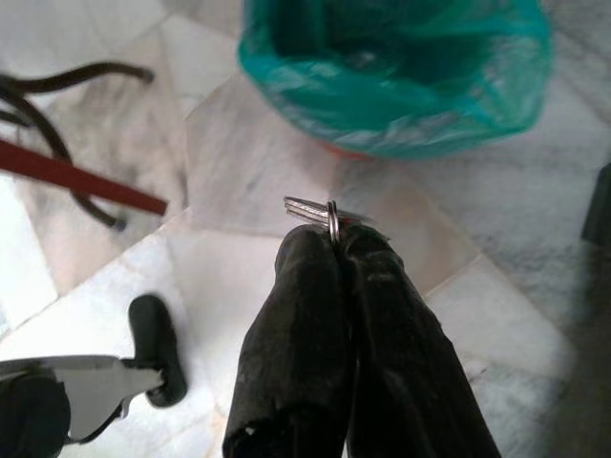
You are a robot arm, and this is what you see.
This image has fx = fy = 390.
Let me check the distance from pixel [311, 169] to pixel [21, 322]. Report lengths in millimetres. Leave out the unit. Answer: 608
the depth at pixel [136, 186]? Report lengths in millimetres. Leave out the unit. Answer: 696
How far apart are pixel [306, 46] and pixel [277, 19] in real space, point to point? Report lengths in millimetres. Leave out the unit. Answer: 78
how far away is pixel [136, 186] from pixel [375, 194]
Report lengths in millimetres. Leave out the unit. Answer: 430
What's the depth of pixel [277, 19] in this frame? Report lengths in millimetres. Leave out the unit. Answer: 434
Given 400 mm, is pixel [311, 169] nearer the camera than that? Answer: no
